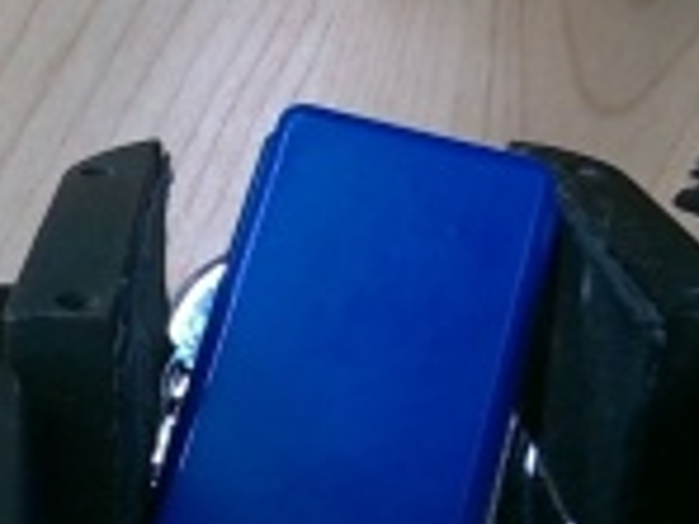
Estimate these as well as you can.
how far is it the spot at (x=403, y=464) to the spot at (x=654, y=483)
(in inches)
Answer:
roughly 0.7 in
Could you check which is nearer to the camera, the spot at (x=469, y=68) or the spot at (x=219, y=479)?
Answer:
The spot at (x=219, y=479) is closer to the camera.
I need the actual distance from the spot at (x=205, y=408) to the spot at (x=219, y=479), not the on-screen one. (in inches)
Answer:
Estimated: 0.2 in.
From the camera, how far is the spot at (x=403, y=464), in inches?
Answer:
That's 2.8 in.
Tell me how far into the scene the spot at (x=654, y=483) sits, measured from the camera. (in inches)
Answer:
The camera is 2.9 in from the spot at (x=654, y=483).
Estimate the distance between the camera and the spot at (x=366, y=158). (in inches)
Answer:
About 3.0 in from the camera.
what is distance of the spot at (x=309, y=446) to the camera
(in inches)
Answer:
It's roughly 2.9 in from the lens.
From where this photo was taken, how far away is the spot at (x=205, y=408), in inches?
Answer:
Looks like 2.9 in.
